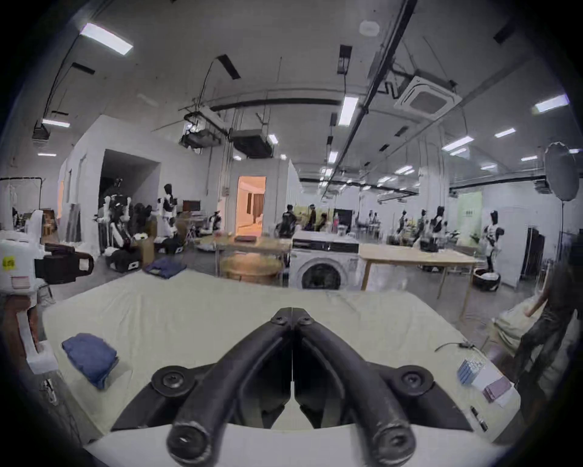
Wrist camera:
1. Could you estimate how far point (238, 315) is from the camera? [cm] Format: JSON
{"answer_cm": 71.5}
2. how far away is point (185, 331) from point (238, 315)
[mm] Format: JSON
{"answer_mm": 258}
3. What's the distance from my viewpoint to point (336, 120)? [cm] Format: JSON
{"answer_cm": 614.5}
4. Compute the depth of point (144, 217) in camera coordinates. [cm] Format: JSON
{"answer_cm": 335.2}
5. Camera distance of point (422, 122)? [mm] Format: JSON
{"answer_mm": 4435}
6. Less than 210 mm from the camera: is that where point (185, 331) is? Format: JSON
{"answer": false}
